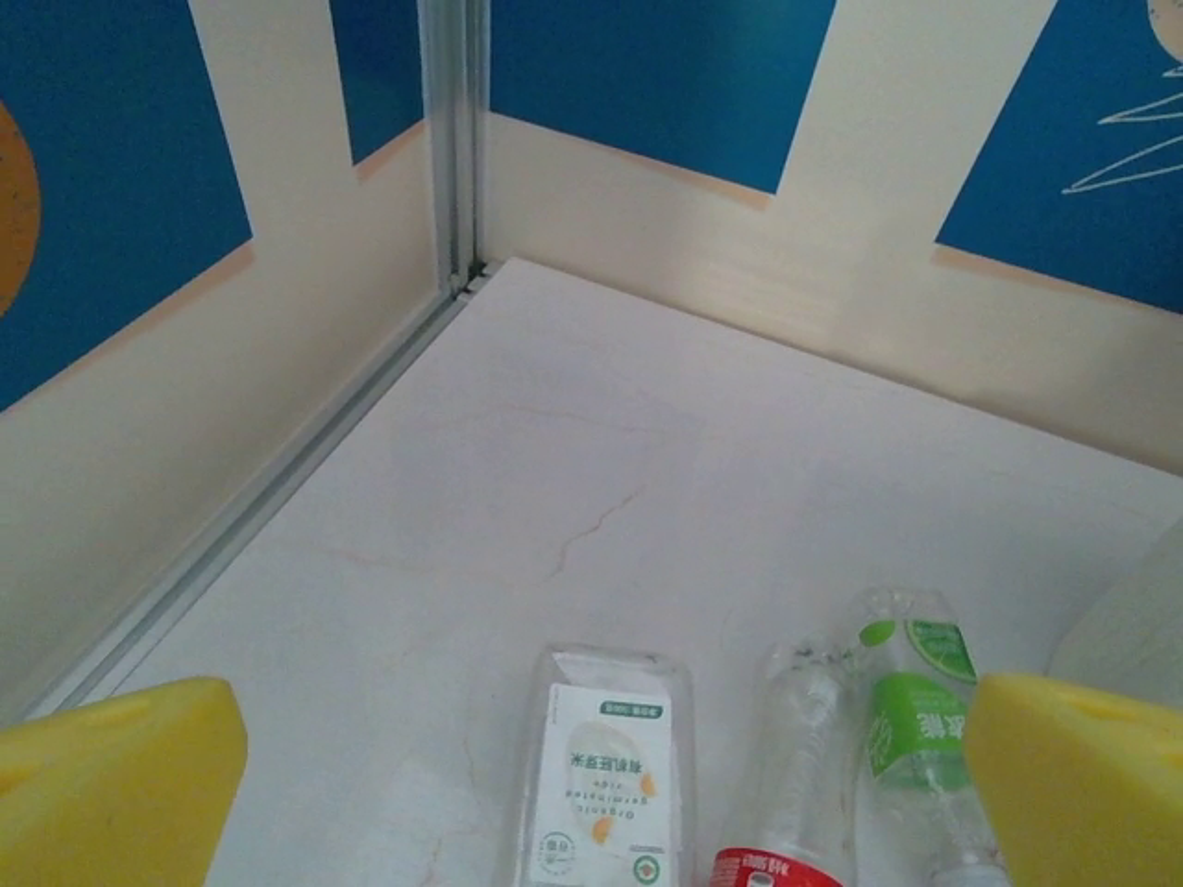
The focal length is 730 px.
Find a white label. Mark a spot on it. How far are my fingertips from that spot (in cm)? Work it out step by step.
Where the fingertips would meet: at (604, 712), depth: about 9.4 cm
White label: at (605, 780), depth: about 32.8 cm
Ahead = object depth - fingertip depth = 32.8 - 9.4 = 23.4 cm
Right of the fingertips: about 0.4 cm
Down from the fingertips: about 11.9 cm
Total distance = sqrt(ahead^2 + right^2 + down^2) = sqrt(23.4^2 + 0.4^2 + 11.9^2) = 26.3 cm
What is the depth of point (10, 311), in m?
0.32
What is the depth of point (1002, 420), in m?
0.61
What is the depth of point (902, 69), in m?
0.48
